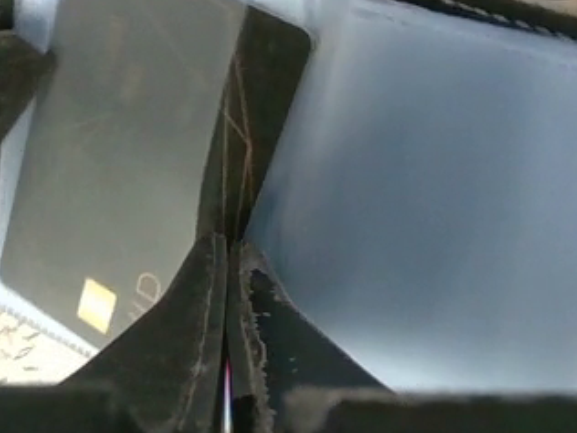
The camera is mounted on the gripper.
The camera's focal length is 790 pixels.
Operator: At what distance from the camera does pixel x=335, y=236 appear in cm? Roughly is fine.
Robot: about 14 cm
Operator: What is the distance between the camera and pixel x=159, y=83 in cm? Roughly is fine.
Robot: about 15 cm
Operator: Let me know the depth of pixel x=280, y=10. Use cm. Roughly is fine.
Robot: about 14 cm
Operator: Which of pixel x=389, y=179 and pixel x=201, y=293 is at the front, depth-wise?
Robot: pixel x=201, y=293
